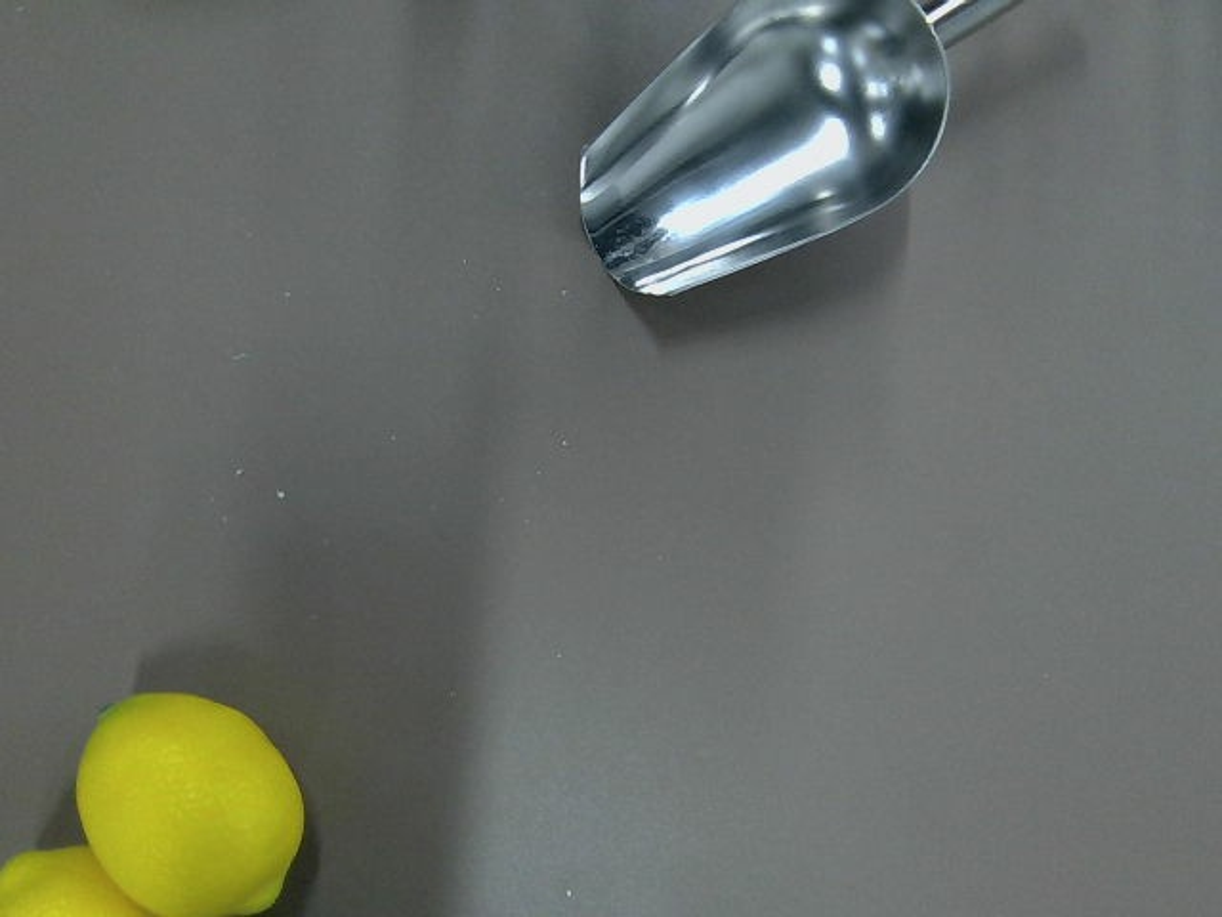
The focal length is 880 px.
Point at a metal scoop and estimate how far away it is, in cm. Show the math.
Pixel: (772, 142)
Endpoints: (581, 205), (946, 48)
Span in the image = √((946 − 581)² + (205 − 48)²) = 397 px
True span ≈ 14.9 cm
Depth = focal length × true span ÷ span in the image = 880 × 14.9 ÷ 397 = 33.0 cm
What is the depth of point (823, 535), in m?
0.364
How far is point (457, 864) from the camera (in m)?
0.357
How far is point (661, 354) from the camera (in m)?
0.367
